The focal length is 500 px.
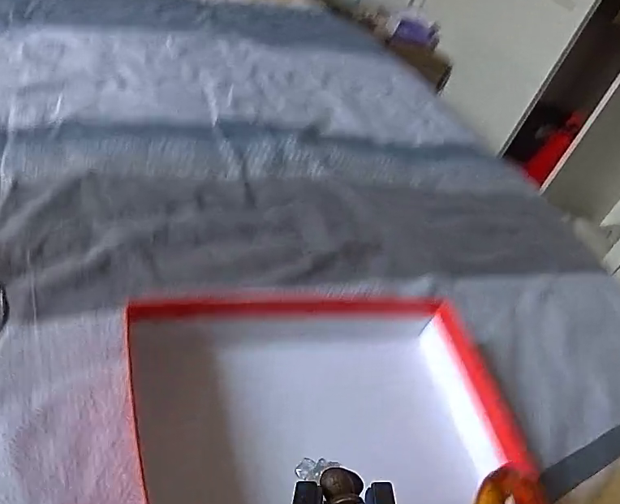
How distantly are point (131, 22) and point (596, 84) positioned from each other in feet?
4.565

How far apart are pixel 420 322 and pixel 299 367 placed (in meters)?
0.093

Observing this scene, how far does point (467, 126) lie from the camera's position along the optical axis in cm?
78.9

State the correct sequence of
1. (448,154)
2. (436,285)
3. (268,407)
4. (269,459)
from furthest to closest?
(448,154), (436,285), (268,407), (269,459)

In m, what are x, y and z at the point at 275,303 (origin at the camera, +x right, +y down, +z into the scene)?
(-0.020, 0.029, 0.284)

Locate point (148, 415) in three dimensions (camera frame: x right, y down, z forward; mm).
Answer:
(-86, 82, 242)

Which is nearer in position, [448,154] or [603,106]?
[448,154]

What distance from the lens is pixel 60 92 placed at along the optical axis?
0.490 m

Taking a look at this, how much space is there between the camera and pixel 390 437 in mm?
281

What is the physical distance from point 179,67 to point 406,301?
1.545 feet

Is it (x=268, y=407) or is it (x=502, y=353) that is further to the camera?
(x=502, y=353)

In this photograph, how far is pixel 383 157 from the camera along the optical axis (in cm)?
58.9

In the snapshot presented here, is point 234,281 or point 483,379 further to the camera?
point 234,281

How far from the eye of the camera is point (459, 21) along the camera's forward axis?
1.669 m

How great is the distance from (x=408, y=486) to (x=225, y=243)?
0.215 m

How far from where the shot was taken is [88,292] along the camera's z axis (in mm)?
295

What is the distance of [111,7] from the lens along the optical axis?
772 millimetres

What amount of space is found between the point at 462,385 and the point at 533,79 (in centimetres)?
140.2

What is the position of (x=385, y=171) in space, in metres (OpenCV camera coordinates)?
(0.084, -0.092, 0.558)

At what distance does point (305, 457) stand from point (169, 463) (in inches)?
2.95

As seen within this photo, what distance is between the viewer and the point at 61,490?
19.8 cm

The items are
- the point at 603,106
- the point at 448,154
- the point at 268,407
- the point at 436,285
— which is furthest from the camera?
the point at 603,106

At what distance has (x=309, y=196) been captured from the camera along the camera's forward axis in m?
0.459
